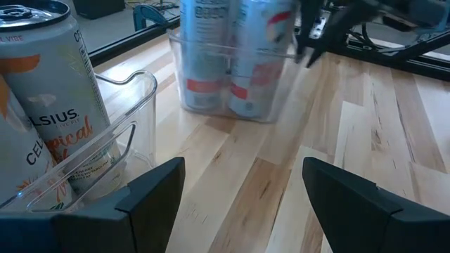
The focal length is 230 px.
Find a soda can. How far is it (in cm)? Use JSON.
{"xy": [204, 13], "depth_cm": 24.1}
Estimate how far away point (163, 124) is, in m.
0.31
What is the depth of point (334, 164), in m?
0.28
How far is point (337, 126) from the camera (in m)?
0.34
